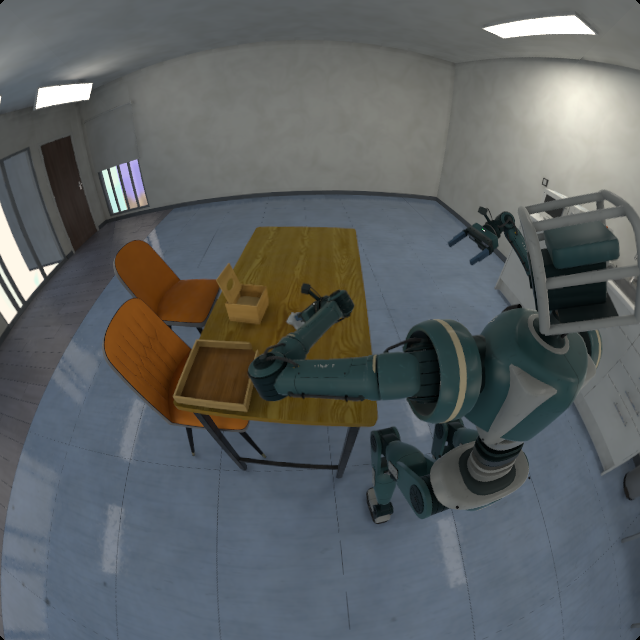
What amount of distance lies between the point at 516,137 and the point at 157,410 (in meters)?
4.112

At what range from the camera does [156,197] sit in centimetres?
392.1

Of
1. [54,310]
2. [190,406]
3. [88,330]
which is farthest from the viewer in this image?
[54,310]

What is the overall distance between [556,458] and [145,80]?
21.387 feet

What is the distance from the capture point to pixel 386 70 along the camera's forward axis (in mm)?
2819

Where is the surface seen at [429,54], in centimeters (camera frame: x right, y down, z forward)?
(170.2, -412.7, 250.2)

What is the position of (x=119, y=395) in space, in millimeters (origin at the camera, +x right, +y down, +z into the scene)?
(-1400, 527, 1480)

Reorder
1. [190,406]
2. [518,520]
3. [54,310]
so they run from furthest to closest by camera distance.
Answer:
[54,310]
[518,520]
[190,406]

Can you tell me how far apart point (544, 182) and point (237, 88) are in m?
4.269

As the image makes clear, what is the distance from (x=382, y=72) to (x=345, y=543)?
526.3 cm

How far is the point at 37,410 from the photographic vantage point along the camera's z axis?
124.4cm

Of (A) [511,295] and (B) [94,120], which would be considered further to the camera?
(B) [94,120]

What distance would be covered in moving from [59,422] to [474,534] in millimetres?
2753

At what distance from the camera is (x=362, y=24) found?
1761mm

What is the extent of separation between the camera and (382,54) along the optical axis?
8.598 feet

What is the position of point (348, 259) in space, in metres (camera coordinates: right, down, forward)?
(0.137, -0.291, 1.279)

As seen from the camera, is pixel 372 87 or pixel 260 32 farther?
pixel 372 87

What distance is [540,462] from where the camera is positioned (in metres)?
1.139

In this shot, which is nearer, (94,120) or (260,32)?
(260,32)

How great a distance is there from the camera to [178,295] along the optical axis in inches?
60.14

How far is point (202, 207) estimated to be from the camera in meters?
4.015

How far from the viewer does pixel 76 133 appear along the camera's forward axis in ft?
8.240

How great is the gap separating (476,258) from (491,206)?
10.448ft
